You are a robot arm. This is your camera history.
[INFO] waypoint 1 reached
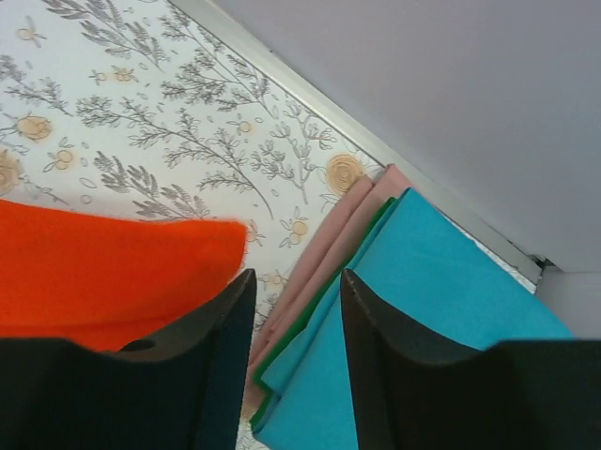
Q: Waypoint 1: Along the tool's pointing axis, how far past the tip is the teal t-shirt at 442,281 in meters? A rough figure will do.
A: 0.06 m
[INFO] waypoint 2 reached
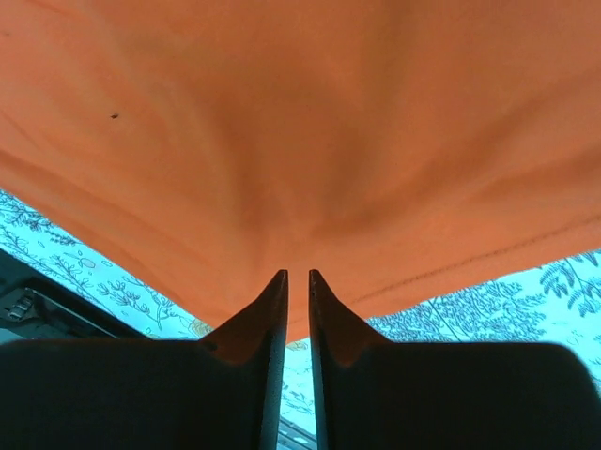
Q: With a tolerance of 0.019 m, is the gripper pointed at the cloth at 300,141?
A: No
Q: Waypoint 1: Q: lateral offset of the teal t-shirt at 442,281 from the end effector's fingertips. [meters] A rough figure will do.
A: Right: 0.10 m
